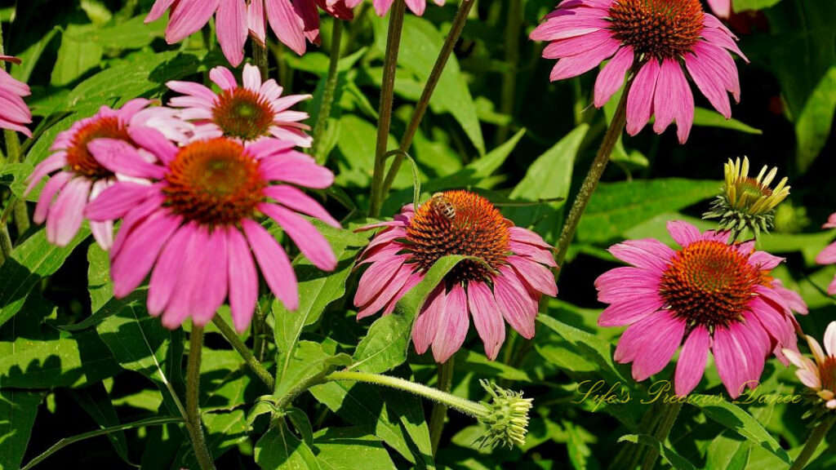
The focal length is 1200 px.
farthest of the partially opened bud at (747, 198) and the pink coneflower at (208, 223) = The partially opened bud.
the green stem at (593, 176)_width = 0.5 cm.
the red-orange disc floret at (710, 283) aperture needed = 2.9 cm.
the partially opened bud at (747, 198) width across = 2.5 cm.
